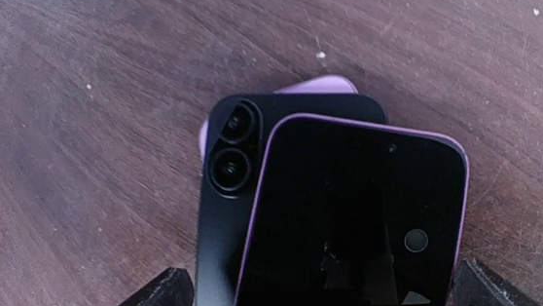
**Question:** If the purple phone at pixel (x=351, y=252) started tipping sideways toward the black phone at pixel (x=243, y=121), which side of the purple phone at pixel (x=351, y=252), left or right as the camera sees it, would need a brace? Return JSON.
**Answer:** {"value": "left"}

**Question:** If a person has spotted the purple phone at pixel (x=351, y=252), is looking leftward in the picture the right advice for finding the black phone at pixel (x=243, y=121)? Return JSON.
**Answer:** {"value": "yes"}

